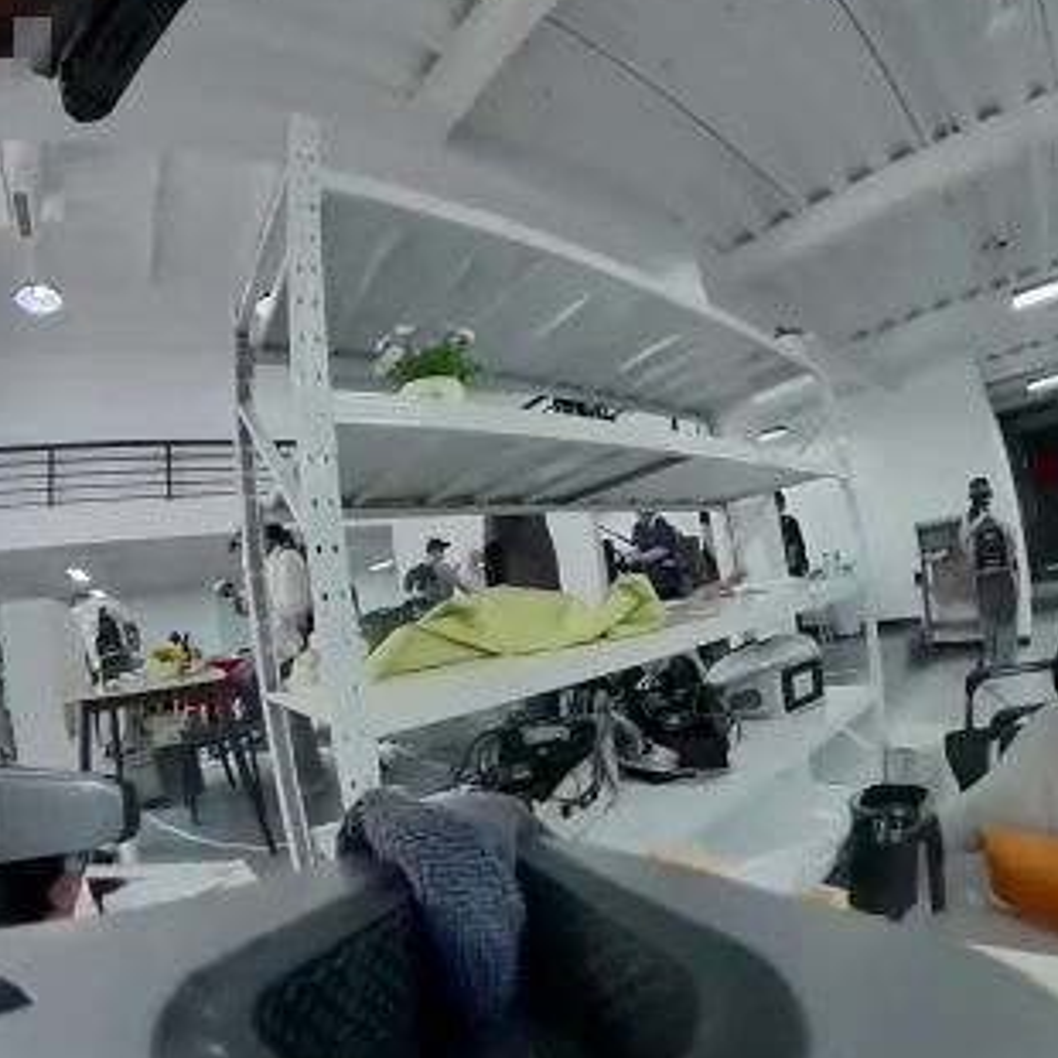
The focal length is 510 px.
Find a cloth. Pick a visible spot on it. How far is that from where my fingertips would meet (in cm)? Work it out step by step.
Where the fingertips would meet: pixel (458, 828), depth ~ 10.7 cm
Cloth: pixel (510, 619), depth ~ 102.6 cm
Ahead = object depth - fingertip depth = 102.6 - 10.7 = 91.9 cm
Right of the fingertips ~ 4.7 cm
Down from the fingertips ~ 1.2 cm
Straight-line distance = sqrt(ahead**2 + right**2 + down**2) = sqrt(91.9**2 + 4.7**2 + 1.2**2) = 92.0 cm
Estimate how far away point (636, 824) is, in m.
0.967
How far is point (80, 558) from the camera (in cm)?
542.8
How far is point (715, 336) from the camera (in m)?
1.448
